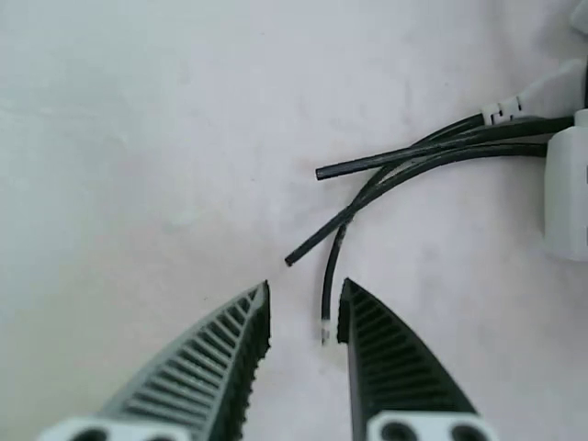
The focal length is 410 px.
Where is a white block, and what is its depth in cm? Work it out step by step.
Pixel: (566, 193)
Opposite edges: (565, 130), (565, 258)
Span in pixels = 258 − 130 = 128 px
Real span ≈ 4.7 cm
Depth = focal length × real span ÷ span in pixels = 410 × 4.7 ÷ 128 = 15.1 cm
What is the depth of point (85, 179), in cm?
20.0
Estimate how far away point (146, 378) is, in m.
0.089
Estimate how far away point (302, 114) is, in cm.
18.6
